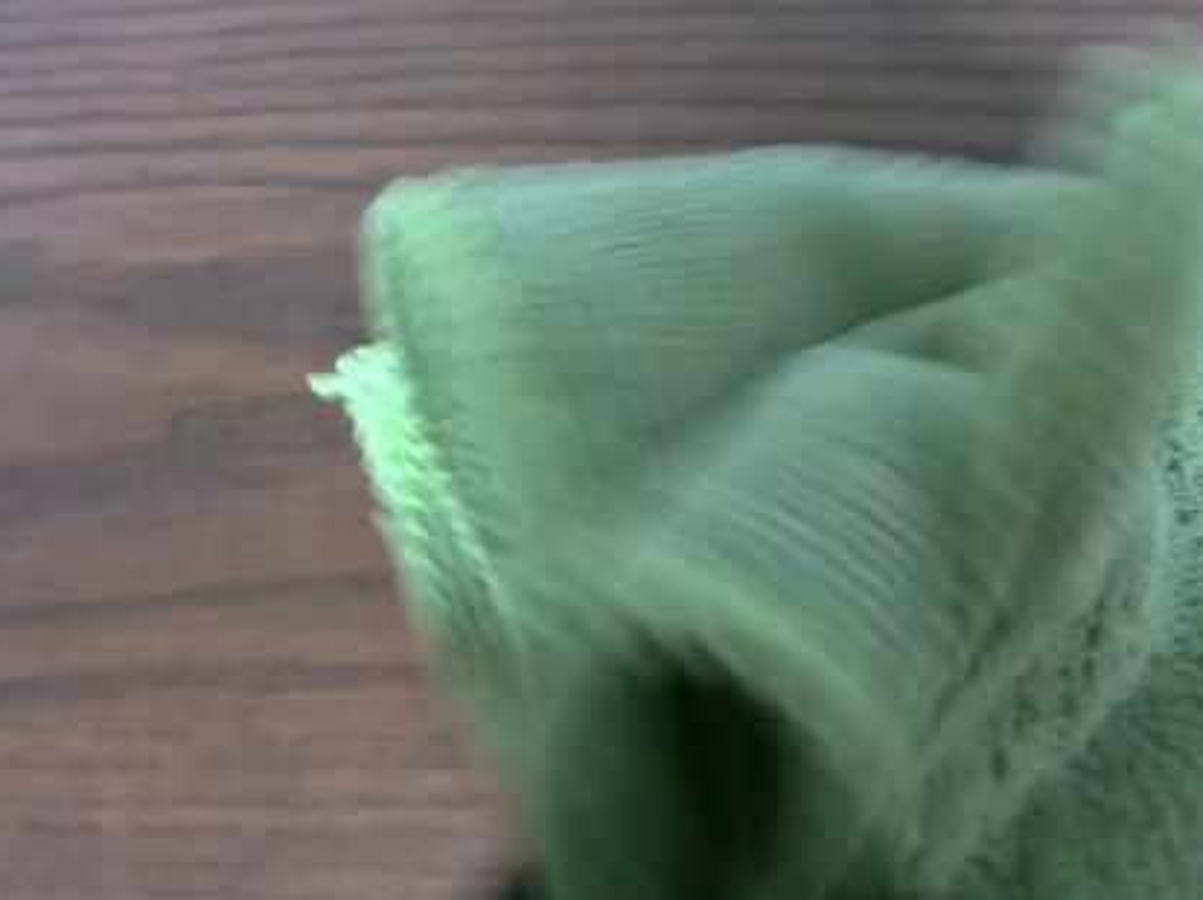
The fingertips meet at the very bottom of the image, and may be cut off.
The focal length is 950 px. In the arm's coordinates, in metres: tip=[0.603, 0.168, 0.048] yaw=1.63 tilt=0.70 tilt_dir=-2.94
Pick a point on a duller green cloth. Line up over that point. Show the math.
Duller green cloth: at (1055, 467)
Where the gripper would land: (725, 824)
Error right in the picture: about 0.046 m
Error up in the picture: about 0.047 m
Picture right, in the arm's axes = (cos(yaw), sin(yaw)) = (cos(1.63), sin(1.63)) = (-0.059, 0.998)
Picture up, in the arm's axes = (-sin(yaw), cos(yaw)) = (-0.998, -0.059)
Move = error right * picture right + error up * picture up = 0.046 * (-0.059, 0.998) + 0.047 * (-0.998, -0.059) = (-0.050, 0.043) m
New position = tip + move = (0.603, 0.168) + (-0.050, 0.043) = (0.553, 0.211) m
Distance to move = sqrt((-0.050)^2 + 0.043^2) = 0.066 m
Lined up to begin with (within 0.02 m)? 0.066 >= 0.02, so no
